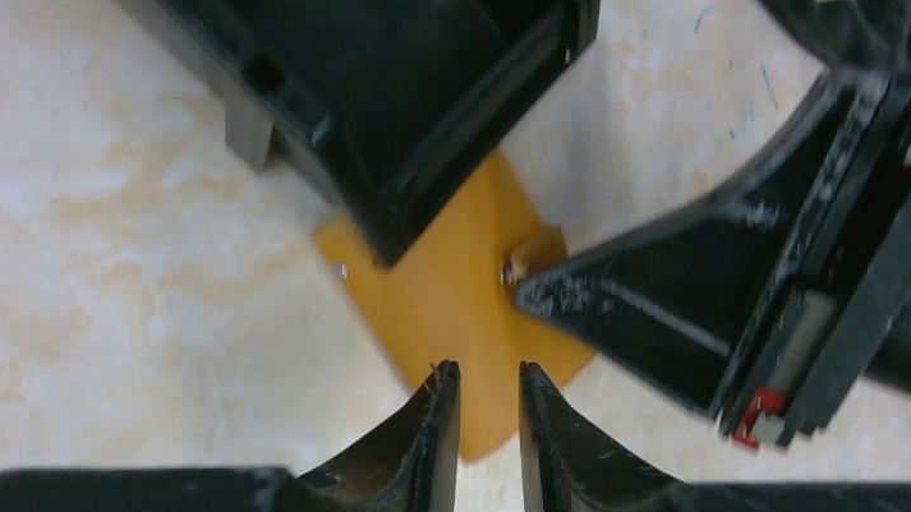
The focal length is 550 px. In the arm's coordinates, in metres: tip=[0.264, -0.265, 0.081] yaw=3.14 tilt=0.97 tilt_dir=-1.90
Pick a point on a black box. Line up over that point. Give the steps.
Black box: pixel (410, 100)
Going straight down, the gripper lands at: (413, 360)
Offset right in the picture ~ -0.003 m
Offset up in the picture ~ 0.098 m
Picture right, in the arm's axes = (cos(yaw), sin(yaw)) = (cos(3.14), sin(3.14)) = (-1.000, 0.002)
Picture up, in the arm's axes = (-sin(yaw), cos(yaw)) = (-0.002, -1.000)
Move = offset right * picture right + offset up * picture up = -0.003 * (-1.000, 0.002) + 0.098 * (-0.002, -1.000) = (0.003, -0.098) m
Target = tip + move = (0.264, -0.265) + (0.003, -0.098) = (0.267, -0.363) m
Length of the move = sqrt(0.003**2 + (-0.098)**2) = 0.098 m
Lined up before the move (within 0.02 m)? 0.098 >= 0.02, so no
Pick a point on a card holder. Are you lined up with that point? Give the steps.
Card holder: pixel (447, 312)
Going straight down, the gripper lands at: (413, 360)
Offset right in the picture ~ 0.011 m
Offset up in the picture ~ 0.018 m
Picture right, in the arm's axes = (cos(yaw), sin(yaw)) = (cos(3.14), sin(3.14)) = (-1.000, 0.002)
Picture up, in the arm's axes = (-sin(yaw), cos(yaw)) = (-0.002, -1.000)
Move = offset right * picture right + offset up * picture up = 0.011 * (-1.000, 0.002) + 0.018 * (-0.002, -1.000) = (-0.011, -0.018) m
Target = tip + move = (0.264, -0.265) + (-0.011, -0.018) = (0.253, -0.283) m
Length of the move = sqrt((-0.011)**2 + (-0.018)**2) = 0.021 m
Lined up (within 0.02 m)? 0.021 >= 0.02, so no
